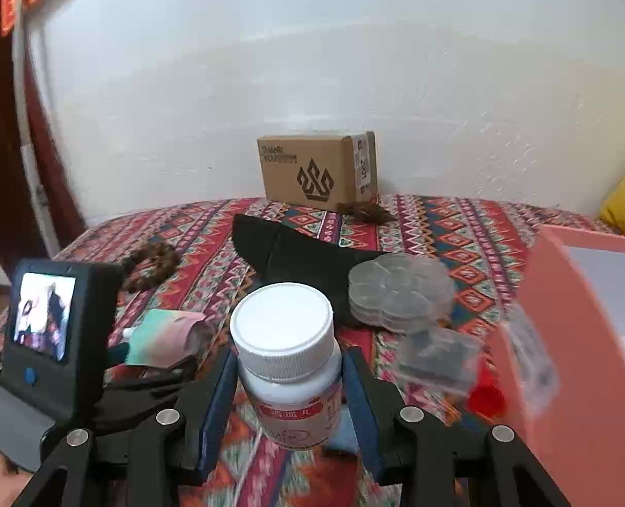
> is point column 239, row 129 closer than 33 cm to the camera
no
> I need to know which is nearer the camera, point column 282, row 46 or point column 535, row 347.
Point column 535, row 347, it seems.
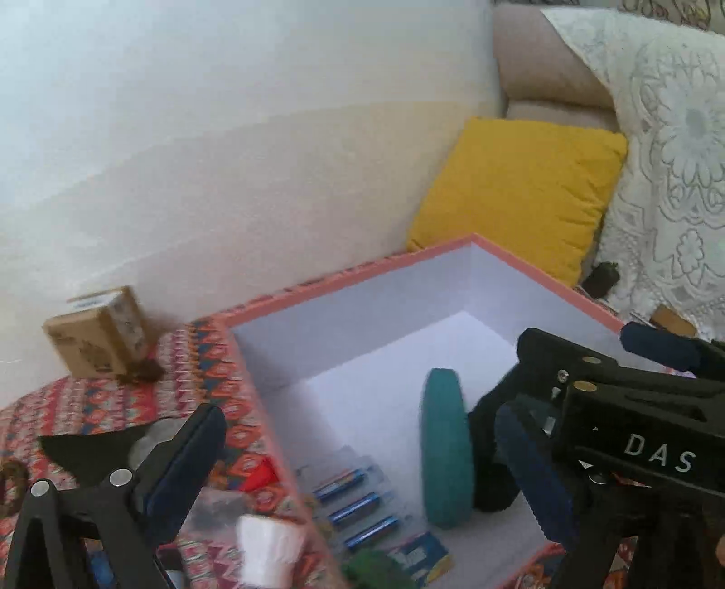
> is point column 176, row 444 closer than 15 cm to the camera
yes
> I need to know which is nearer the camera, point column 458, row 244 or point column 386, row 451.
Point column 386, row 451, it seems.
